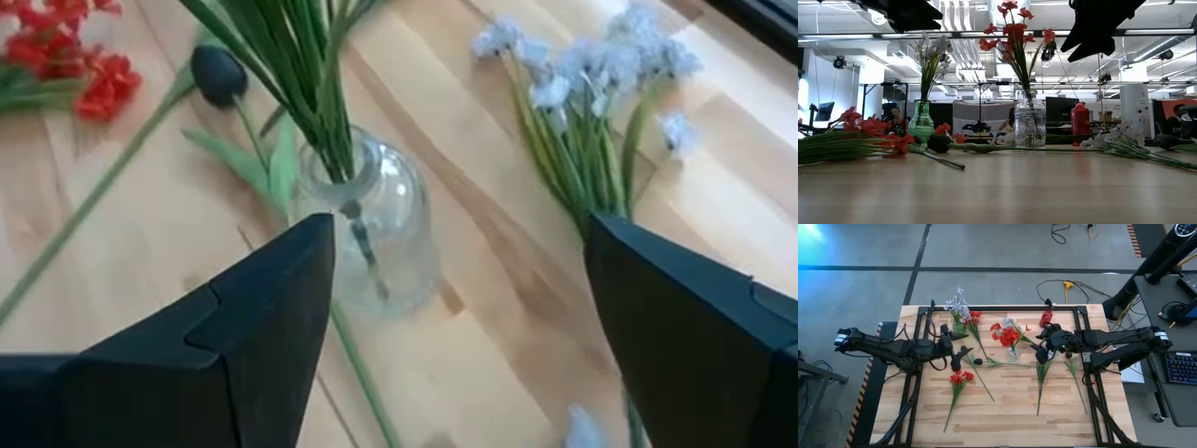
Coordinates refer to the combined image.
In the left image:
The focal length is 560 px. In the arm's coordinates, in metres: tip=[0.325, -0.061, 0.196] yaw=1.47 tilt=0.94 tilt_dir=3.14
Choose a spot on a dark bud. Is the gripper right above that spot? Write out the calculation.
Dark bud: at (217, 71)
Spot straight below the gripper: (496, 403)
Error right in the image ~ -0.175 m
Error up in the image ~ 0.205 m
Image right, in the arm's axes = (cos(yaw), sin(yaw)) = (cos(1.47), sin(1.47)) = (0.101, 0.995)
Image up, in the arm's axes = (-sin(yaw), cos(yaw)) = (-0.995, 0.101)
Move = error right * image right + error up * image up = -0.175 * (0.101, 0.995) + 0.205 * (-0.995, 0.101) = (-0.222, -0.153) m
Goal = tip + move = (0.325, -0.061) + (-0.222, -0.153) = (0.103, -0.214) m
Distance to move = sqrt((-0.222)**2 + (-0.153)**2) = 0.270 m
Lined up (within 0.02 m)? 0.270 >= 0.02, so no
